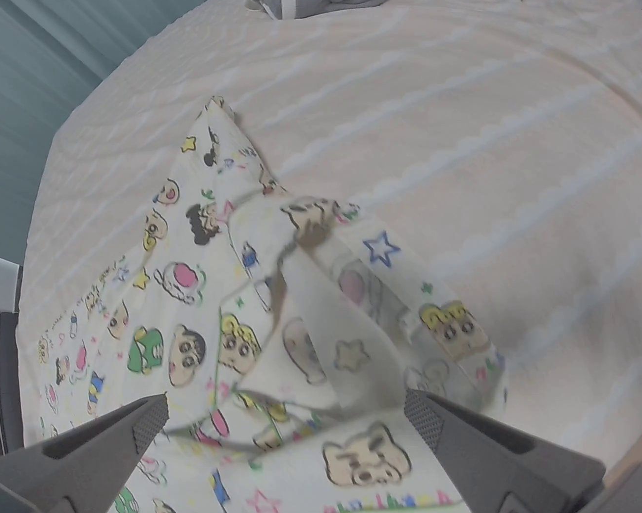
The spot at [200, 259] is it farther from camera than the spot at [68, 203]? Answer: no
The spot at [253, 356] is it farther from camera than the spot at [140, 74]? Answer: no
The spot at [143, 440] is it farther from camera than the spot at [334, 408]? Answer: no
